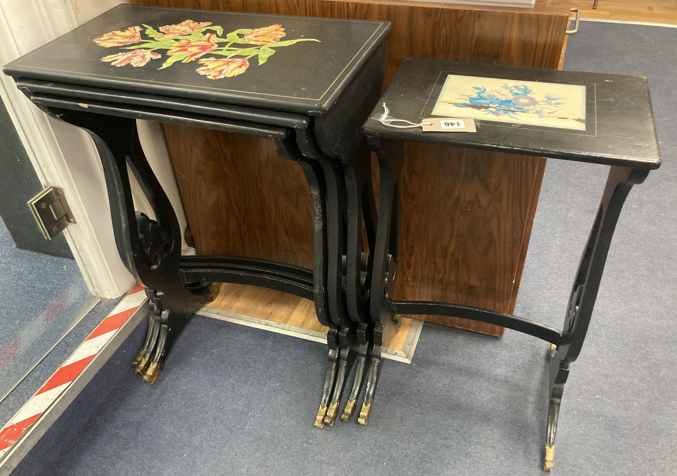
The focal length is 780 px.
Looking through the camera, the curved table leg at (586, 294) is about 45 inches away.
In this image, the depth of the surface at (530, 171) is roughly 50 inches.
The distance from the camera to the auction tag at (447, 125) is 39 inches.
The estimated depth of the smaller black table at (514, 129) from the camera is 39 inches.
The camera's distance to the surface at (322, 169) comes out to 44 inches.
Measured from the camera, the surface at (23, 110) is 50 inches away.
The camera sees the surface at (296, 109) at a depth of 38 inches.
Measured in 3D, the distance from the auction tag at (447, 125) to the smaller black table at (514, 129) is 3 inches.
